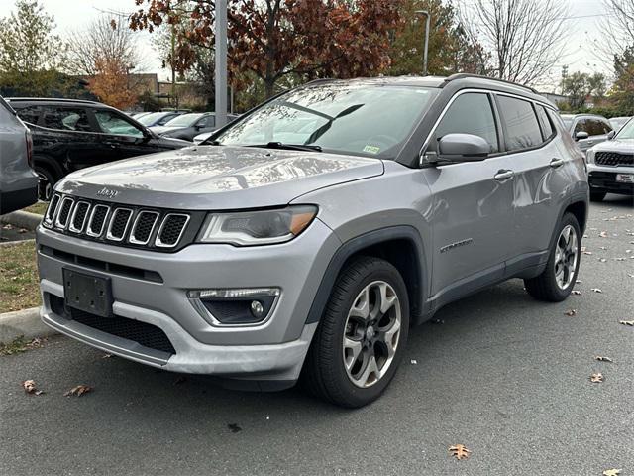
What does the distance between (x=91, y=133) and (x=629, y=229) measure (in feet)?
27.7

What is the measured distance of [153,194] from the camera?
9.45 ft

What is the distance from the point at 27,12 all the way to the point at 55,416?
32.6 meters

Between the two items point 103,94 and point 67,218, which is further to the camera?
point 103,94

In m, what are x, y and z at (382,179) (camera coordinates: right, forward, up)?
(0.36, 3.38, 0.32)

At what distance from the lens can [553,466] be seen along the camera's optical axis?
2867 mm

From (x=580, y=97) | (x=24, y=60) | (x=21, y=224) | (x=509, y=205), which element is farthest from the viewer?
(x=580, y=97)

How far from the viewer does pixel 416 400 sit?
350 cm

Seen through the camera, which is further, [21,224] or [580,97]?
[580,97]

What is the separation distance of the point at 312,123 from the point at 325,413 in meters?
1.92

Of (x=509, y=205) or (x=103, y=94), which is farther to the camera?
(x=103, y=94)

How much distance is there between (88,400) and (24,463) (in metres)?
0.63

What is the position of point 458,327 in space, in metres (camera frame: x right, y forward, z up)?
(1.08, 4.74, -0.69)

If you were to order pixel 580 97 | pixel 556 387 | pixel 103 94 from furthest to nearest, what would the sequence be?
1. pixel 580 97
2. pixel 103 94
3. pixel 556 387

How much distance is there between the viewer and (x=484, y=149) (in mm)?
3664

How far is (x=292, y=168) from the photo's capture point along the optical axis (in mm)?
3250

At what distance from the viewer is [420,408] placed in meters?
3.40

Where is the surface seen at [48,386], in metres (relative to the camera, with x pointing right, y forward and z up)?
(-1.55, 3.56, -0.85)

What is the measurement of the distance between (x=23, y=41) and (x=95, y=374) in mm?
32150

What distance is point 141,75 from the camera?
44.4 metres

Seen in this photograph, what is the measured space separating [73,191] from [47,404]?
1.16 meters

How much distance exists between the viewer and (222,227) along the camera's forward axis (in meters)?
2.78

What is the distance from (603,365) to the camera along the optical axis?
4121 mm
